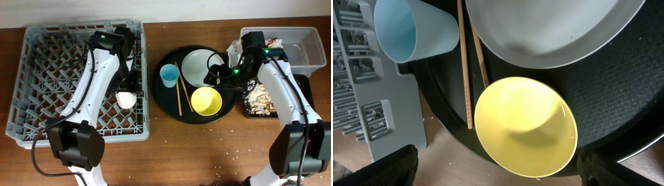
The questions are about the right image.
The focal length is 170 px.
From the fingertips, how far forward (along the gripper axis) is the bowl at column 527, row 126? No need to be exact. 12 cm.
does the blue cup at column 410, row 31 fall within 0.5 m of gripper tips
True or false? True.
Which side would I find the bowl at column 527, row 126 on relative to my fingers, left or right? Right.
